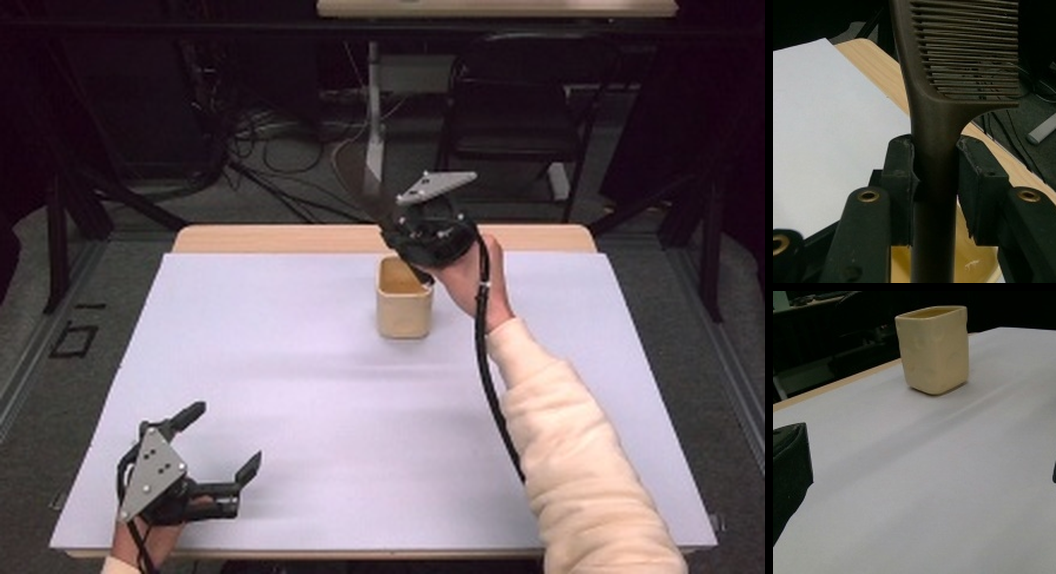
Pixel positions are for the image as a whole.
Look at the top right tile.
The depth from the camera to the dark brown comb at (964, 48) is 3.3 inches.
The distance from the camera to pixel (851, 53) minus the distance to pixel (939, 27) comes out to 17.0 inches.
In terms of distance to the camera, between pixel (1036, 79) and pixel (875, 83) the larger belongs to pixel (1036, 79).
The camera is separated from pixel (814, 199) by 11.6 inches.
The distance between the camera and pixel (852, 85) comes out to 16.9 inches.
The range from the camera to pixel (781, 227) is 10.6 inches.
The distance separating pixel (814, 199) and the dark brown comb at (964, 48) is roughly 10.5 inches.
